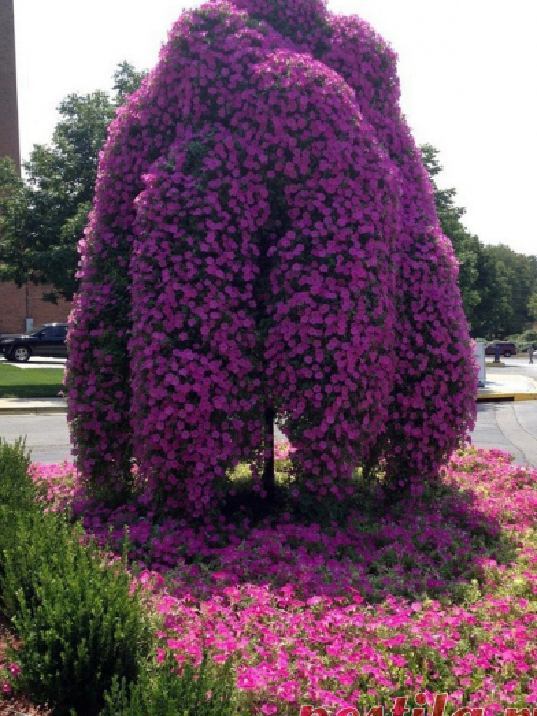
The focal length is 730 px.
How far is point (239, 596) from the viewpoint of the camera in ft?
12.7

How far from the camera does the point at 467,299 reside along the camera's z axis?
2169 cm

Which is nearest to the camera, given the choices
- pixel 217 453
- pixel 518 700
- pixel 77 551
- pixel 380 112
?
pixel 518 700

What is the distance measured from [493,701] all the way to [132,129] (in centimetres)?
454

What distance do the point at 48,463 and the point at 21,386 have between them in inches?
406

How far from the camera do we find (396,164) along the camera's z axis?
5911 mm

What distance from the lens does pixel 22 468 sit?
5.80 m

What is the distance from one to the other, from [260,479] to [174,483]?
1.13m

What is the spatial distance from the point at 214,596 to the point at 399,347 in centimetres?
243

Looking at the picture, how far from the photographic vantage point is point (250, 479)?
6.22 metres

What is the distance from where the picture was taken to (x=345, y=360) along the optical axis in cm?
484

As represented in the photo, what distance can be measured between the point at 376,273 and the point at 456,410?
1325 mm

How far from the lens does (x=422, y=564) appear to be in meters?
4.62

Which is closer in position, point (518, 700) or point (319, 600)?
point (518, 700)

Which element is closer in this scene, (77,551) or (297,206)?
(77,551)

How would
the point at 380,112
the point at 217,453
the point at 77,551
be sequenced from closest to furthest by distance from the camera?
the point at 77,551
the point at 217,453
the point at 380,112

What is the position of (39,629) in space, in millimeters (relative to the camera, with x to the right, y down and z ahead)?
(-947, 1120, 3020)

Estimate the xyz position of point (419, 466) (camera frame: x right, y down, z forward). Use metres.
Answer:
(1.16, 0.83, 5.57)

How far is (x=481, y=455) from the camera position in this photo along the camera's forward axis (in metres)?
8.27

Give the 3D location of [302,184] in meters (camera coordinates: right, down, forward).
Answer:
(0.24, -1.22, 5.10)

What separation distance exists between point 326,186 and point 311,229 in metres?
0.31

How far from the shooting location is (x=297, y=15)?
584cm

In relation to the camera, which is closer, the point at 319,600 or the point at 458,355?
the point at 319,600
